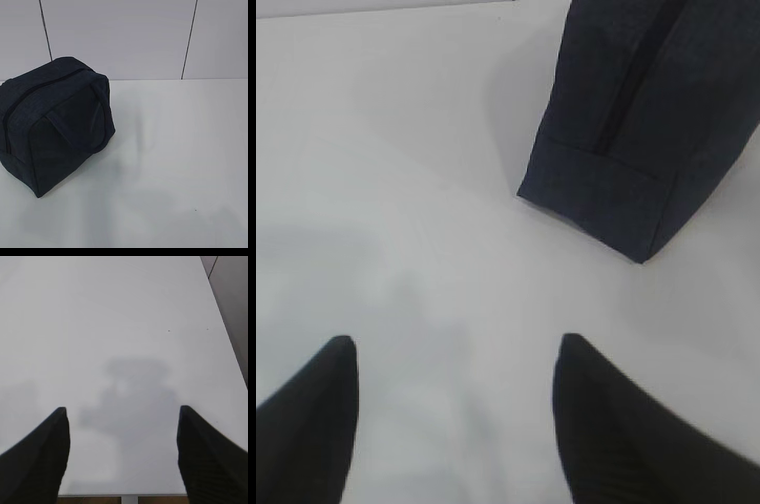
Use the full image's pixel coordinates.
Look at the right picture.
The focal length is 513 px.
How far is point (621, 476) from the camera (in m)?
0.078
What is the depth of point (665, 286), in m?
0.332
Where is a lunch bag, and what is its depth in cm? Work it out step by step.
Location: (644, 126)
Edges: (553, 88), (747, 141)
Apparent span = √((747 - 553)² + (141 - 88)²) = 201 px
Actual span ≈ 10.3 cm
Depth = focal length × actual span / apparent span = 513 × 10.3 / 201 = 26.3 cm
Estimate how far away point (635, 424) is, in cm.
8.1
